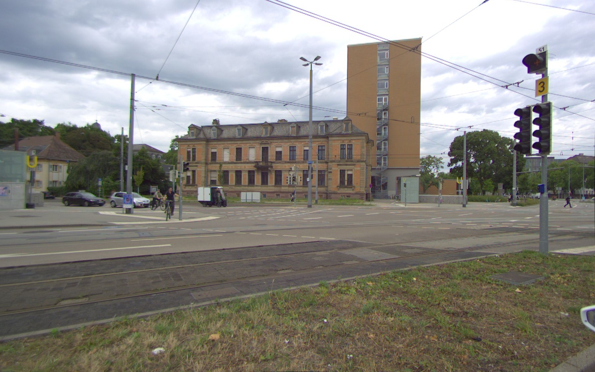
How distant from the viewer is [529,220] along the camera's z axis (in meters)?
17.3

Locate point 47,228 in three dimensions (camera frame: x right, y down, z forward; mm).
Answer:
(-9625, 1489, 11665)

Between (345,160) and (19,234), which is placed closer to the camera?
(19,234)

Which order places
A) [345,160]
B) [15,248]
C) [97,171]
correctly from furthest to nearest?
[97,171]
[345,160]
[15,248]

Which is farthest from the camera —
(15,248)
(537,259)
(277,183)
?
(277,183)

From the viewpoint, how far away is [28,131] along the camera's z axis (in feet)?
237

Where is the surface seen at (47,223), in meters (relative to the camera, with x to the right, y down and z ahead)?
(-10.82, 1.44, 13.09)

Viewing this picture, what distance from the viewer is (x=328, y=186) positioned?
2033 inches

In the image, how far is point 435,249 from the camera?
26.9ft

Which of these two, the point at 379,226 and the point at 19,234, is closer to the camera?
the point at 19,234

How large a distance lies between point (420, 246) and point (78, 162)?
6832 centimetres

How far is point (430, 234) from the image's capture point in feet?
35.5

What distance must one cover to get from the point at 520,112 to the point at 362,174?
43.4 metres

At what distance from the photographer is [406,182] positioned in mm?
51226

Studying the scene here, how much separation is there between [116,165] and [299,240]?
61338 millimetres

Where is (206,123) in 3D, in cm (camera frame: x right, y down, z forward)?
(-1880, -1244, 6148)

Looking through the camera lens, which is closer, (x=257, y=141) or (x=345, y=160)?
(x=345, y=160)

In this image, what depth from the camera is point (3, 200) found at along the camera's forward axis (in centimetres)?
2107

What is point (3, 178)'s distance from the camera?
22023mm

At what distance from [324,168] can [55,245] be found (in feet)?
151

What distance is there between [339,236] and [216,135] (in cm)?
5165

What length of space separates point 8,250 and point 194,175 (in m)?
52.5

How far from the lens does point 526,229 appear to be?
12964mm
